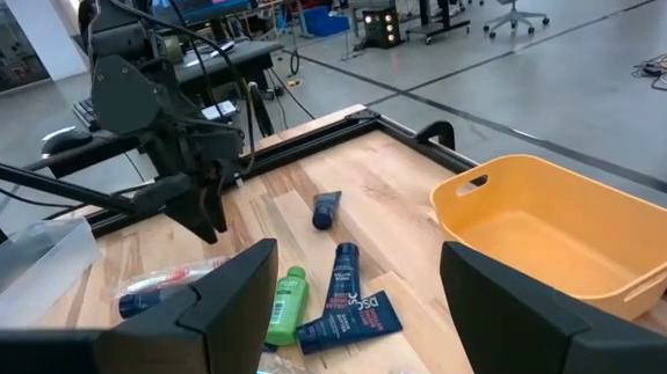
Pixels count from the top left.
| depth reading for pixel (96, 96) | 0.36m |
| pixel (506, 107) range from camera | 2.85m |
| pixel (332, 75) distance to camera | 4.62m |
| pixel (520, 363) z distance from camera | 0.07m |
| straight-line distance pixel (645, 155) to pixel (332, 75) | 3.31m |
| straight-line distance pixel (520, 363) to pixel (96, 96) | 0.41m |
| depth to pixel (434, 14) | 5.40m |
